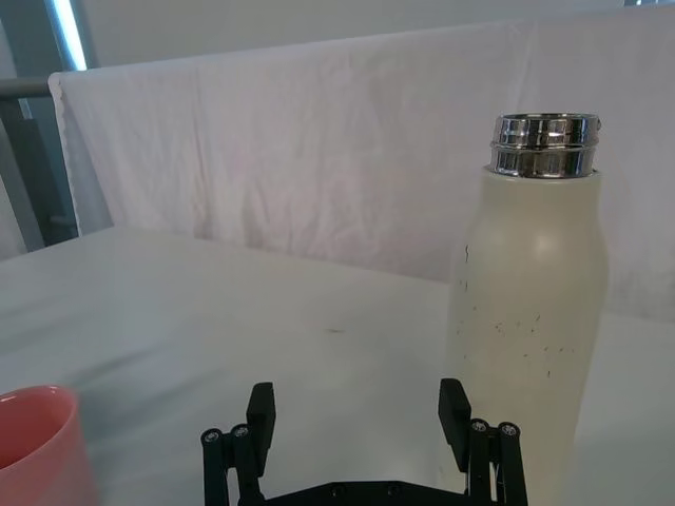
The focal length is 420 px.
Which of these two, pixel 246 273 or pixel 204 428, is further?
pixel 246 273

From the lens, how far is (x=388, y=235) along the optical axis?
2.042ft

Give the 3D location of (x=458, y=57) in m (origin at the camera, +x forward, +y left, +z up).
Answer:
(0.495, -0.141, 0.243)

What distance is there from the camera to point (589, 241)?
0.536 ft

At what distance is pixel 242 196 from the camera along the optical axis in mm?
739

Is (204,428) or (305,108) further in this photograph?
(305,108)

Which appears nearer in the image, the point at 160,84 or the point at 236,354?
the point at 236,354

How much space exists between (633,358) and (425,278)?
280 mm

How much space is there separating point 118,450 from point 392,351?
250 mm

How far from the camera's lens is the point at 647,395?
1.118ft

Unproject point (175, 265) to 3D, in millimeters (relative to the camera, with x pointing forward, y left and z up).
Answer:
(675, 270, -9)

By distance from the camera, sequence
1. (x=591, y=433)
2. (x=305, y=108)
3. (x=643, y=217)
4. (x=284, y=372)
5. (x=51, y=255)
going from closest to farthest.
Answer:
(x=591, y=433) → (x=284, y=372) → (x=643, y=217) → (x=305, y=108) → (x=51, y=255)

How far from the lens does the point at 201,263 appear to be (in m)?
0.682

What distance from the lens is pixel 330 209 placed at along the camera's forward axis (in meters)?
0.656

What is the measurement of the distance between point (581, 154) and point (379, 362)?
28.6 centimetres

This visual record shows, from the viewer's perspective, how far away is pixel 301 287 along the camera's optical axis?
0.575 metres

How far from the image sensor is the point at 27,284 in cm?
61.7

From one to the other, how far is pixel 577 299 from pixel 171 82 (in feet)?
2.510

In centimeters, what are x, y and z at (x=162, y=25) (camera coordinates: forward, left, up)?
(85.6, 37.0, 48.7)

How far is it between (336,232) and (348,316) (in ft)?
0.684

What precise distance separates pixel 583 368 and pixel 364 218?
0.471 meters

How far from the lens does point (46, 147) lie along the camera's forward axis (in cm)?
119.2

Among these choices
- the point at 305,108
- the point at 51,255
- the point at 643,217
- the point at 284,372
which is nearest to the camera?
the point at 284,372
